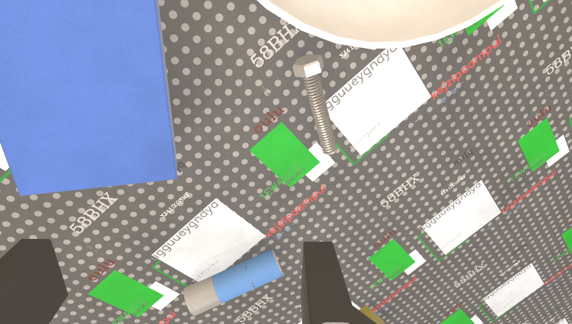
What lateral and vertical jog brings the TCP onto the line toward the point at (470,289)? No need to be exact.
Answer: right by 22cm; down by 21cm
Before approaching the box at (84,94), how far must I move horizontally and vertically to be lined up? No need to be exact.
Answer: left by 5cm; up by 3cm
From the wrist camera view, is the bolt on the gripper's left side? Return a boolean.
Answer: false
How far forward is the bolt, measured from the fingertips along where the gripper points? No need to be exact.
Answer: 13cm
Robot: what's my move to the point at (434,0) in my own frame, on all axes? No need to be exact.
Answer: right by 11cm; up by 7cm; forward by 12cm
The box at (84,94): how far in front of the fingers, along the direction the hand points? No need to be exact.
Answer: 7cm
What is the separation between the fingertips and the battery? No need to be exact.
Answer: 16cm
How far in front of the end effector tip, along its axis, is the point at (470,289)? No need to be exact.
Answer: 20cm
